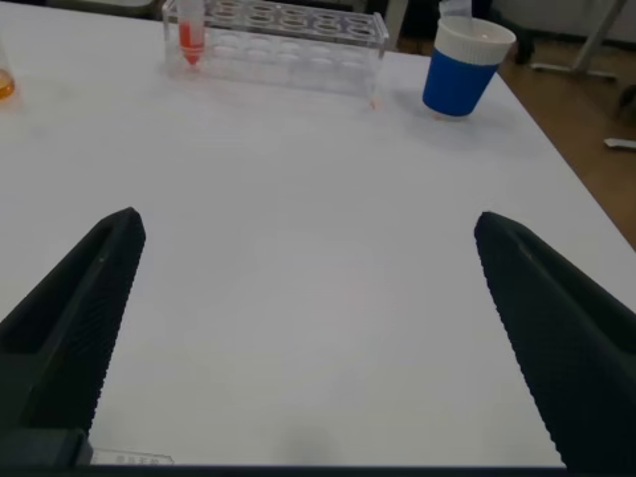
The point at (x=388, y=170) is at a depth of 41.0 cm.
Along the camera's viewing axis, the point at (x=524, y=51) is 283.8 cm out.
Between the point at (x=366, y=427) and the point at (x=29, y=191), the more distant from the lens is the point at (x=29, y=191).
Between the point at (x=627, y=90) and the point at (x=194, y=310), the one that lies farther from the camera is the point at (x=627, y=90).
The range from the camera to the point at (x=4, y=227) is 28.1 cm.
